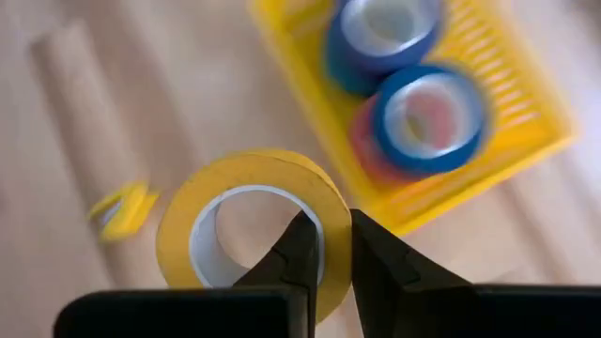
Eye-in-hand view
Q1. Can you tell how far the blue tape roll near 423,165 is from the camera? Roughly is fine.
A1. 0.16 m

Q2. Tell me the width of the blue tape roll near 423,165 in the real world. Roughly is fine.
A2. 0.06 m

